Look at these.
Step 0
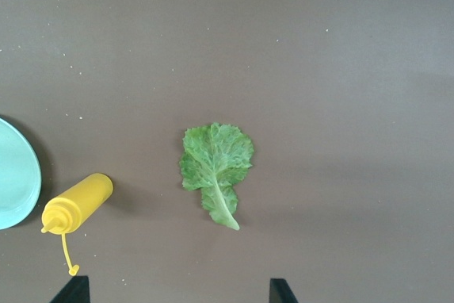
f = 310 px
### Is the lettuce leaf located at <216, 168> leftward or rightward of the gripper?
right

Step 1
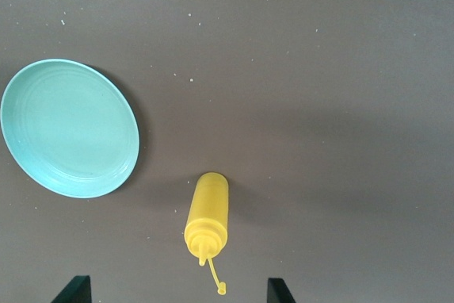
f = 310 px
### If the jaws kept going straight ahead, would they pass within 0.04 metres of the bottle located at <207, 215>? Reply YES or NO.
YES

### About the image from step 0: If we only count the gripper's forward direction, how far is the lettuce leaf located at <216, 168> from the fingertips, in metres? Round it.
0.32

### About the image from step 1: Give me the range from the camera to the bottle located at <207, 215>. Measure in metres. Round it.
0.34

